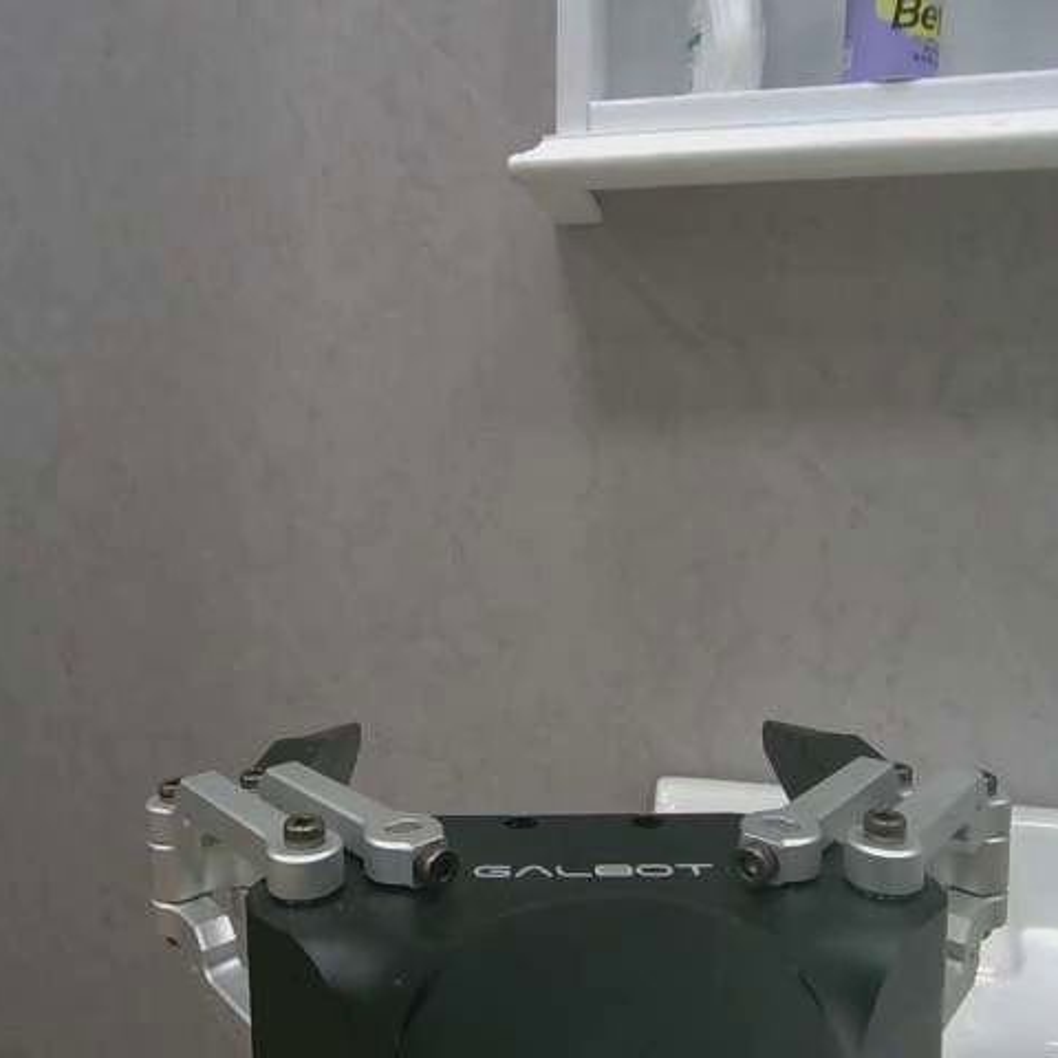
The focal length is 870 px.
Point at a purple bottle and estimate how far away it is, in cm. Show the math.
Pixel: (891, 34)
Edge pixels: (847, 40), (940, 40)
Apparent size = 940 − 847 = 93 px
True size ≈ 4.7 cm
Depth = focal length × true size / apparent size = 870 × 4.7 / 93 = 44.0 cm
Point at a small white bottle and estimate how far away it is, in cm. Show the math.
Pixel: (724, 76)
Edge pixels: (688, 46), (765, 46)
Apparent size = 765 − 688 = 77 px
True size ≈ 4.4 cm
Depth = focal length × true size / apparent size = 870 × 4.4 / 77 = 49.7 cm
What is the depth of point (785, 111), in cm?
46.7
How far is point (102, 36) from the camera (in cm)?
56.8
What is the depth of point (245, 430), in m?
0.608
